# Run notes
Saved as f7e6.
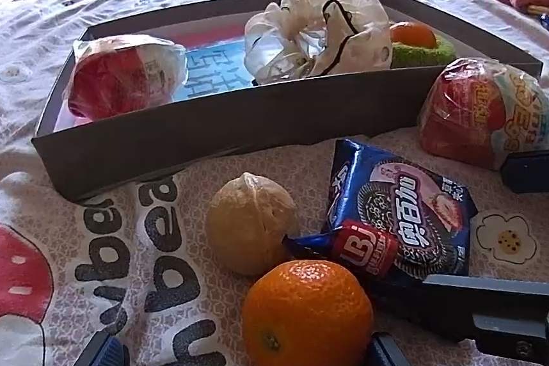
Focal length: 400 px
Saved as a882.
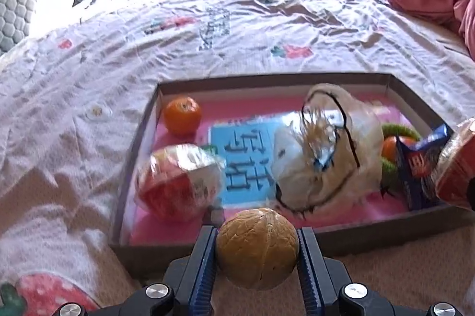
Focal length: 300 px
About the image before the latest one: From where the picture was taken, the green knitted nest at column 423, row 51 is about 21.4 centimetres away.
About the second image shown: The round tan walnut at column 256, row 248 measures 3.1 centimetres across.
